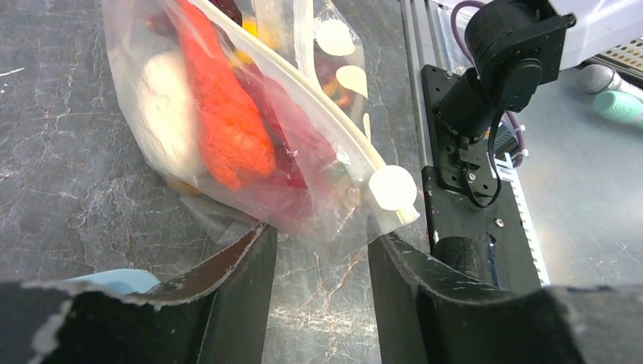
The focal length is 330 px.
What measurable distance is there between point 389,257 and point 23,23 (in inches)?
14.92

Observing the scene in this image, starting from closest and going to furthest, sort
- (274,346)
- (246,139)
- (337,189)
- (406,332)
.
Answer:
(406,332)
(337,189)
(246,139)
(274,346)

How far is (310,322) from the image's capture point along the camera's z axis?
233 millimetres

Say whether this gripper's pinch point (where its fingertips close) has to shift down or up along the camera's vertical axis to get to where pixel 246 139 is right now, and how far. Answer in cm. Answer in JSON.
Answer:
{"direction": "up", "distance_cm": 3.7}

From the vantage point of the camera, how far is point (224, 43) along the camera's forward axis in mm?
148

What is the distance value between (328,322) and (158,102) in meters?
0.181

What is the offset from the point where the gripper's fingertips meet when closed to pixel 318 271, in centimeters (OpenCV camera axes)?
(-0.5, 5.0, 10.6)

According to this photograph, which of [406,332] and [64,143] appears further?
[64,143]

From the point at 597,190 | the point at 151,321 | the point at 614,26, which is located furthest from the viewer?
the point at 597,190

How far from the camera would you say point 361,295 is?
0.256 m

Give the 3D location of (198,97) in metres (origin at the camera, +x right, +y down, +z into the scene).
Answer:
(-0.062, -0.041, 0.158)

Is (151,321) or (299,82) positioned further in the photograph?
(299,82)

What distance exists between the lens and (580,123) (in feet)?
1.678

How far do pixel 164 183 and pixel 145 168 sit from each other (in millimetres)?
19

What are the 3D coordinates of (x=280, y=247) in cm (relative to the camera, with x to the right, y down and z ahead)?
(-3.6, 5.0, 25.6)

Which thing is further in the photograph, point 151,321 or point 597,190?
point 597,190

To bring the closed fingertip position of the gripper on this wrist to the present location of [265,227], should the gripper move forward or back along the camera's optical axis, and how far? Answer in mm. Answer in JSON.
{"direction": "back", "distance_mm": 22}

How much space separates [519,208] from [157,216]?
36.2 cm

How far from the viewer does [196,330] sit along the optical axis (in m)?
0.055

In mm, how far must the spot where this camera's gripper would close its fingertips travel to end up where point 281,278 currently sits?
112

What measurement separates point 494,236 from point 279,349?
0.234 meters

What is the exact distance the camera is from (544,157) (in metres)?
0.433

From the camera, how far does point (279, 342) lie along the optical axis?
220mm

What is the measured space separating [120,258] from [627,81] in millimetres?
833

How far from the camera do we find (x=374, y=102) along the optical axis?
0.383 meters

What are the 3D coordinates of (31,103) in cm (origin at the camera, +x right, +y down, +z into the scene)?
(-22.9, -6.2, 25.2)

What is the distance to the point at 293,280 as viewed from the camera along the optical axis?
0.245m
